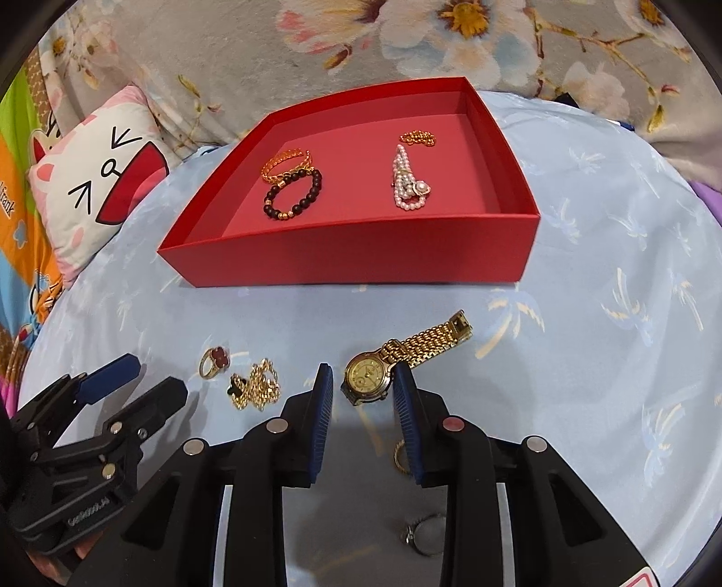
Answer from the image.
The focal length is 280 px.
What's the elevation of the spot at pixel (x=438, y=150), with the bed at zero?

~1.8 cm

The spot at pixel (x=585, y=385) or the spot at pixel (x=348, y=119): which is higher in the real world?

The spot at pixel (x=348, y=119)

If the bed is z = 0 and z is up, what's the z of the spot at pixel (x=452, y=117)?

~2.8 cm

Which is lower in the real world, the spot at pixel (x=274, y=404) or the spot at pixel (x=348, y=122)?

The spot at pixel (x=274, y=404)

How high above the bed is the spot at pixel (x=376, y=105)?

~4.6 cm

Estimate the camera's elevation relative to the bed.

~12.4 cm

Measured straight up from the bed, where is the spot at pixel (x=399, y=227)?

~4.7 cm

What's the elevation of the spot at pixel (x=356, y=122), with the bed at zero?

~2.8 cm

